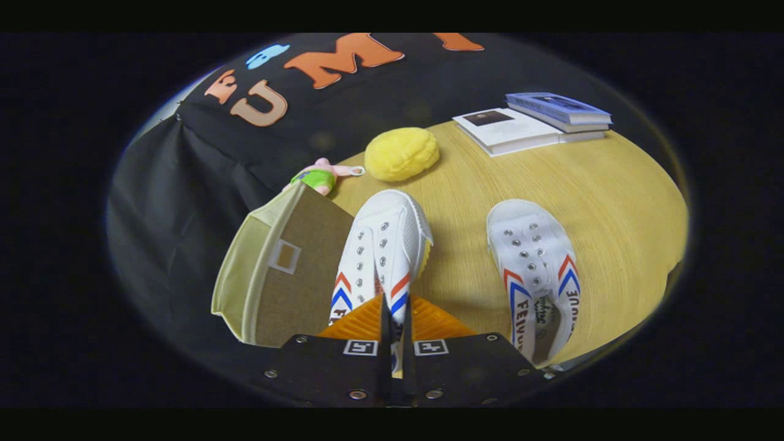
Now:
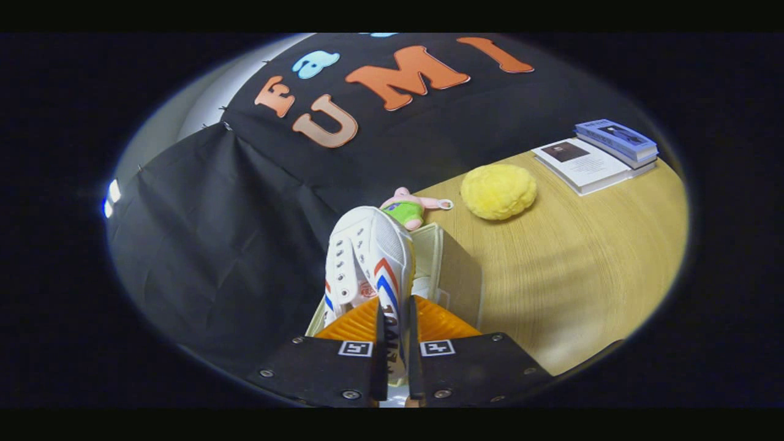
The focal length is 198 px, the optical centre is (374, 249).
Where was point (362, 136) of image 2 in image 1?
[290, 113]
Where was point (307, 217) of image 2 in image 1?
[241, 194]
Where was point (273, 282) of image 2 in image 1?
[213, 262]
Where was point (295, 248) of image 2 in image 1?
[231, 227]
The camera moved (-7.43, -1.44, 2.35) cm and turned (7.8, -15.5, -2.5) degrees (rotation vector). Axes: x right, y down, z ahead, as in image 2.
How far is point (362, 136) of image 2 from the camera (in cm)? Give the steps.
Same point in image 1: (290, 113)
Lens distortion: too large to triangulate
Estimated depth ≈ 54.3 cm
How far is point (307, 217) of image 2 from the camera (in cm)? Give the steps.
Same point in image 1: (241, 194)
Lens distortion: too large to triangulate
Estimated depth ≈ 80.2 cm
